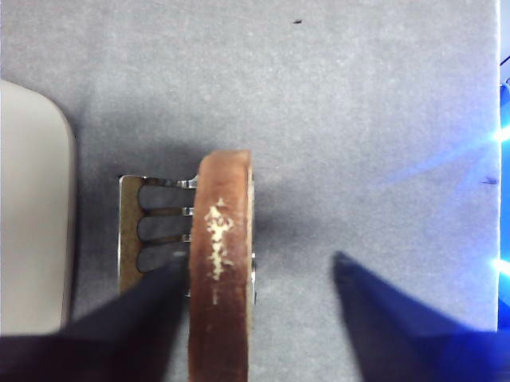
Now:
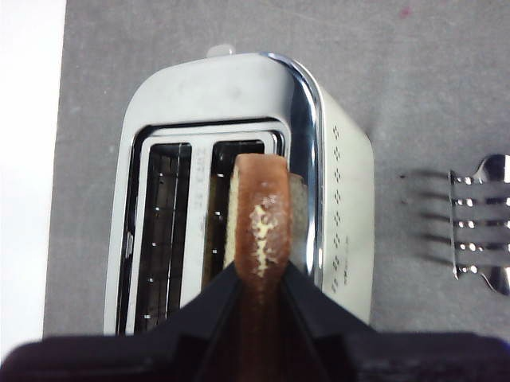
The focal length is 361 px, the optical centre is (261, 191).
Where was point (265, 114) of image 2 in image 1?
out of view
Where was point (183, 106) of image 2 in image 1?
out of view
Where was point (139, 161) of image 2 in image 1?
out of view
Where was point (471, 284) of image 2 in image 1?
hidden
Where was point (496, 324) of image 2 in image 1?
hidden
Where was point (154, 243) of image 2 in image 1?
out of view
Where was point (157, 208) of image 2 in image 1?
out of view
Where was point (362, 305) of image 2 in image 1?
hidden
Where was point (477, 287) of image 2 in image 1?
hidden
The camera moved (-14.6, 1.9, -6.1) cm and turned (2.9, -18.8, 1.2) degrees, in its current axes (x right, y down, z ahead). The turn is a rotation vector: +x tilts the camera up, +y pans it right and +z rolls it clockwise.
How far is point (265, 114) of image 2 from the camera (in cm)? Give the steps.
Match in image 1: out of view, so can't triangulate
Depth by eye ~ 21.3 cm
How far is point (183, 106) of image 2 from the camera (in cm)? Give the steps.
Match in image 1: out of view, so can't triangulate
Depth by eye ~ 24.2 cm
